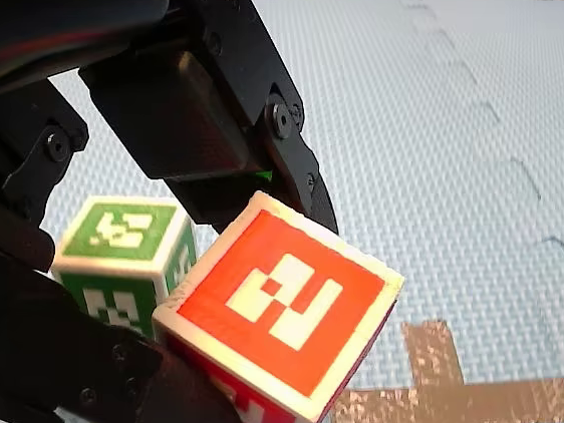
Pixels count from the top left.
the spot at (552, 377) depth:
0.176 m
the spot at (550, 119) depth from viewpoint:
0.308 m
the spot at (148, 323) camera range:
0.179 m
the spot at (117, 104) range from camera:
0.121 m
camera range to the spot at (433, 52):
0.384 m
